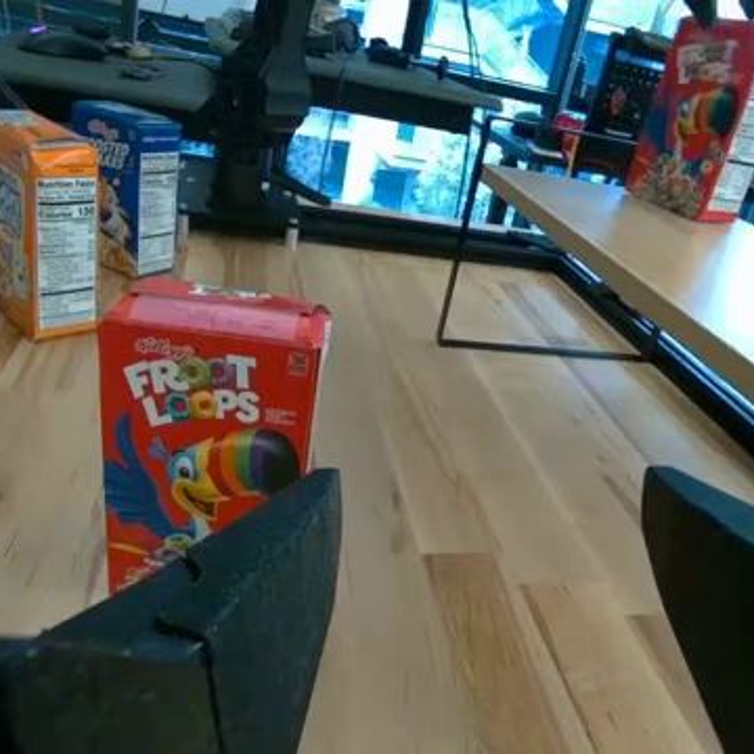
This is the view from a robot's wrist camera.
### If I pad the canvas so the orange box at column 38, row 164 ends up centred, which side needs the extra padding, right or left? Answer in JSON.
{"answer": "left"}

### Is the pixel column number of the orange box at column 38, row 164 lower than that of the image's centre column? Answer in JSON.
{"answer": "yes"}

